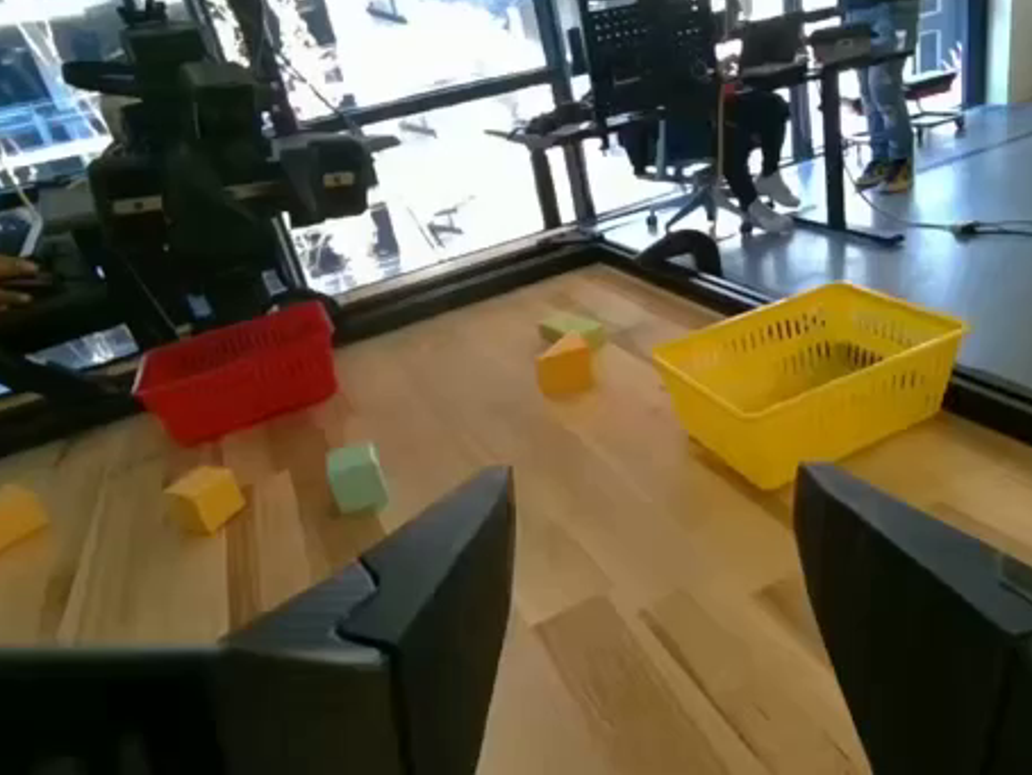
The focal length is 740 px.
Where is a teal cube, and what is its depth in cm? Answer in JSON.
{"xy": [355, 471], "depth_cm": 45.3}
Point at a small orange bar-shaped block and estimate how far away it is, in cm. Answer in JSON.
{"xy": [567, 364], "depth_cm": 55.9}
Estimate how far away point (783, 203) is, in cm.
361.2
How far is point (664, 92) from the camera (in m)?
2.560
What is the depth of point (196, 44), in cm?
55.3
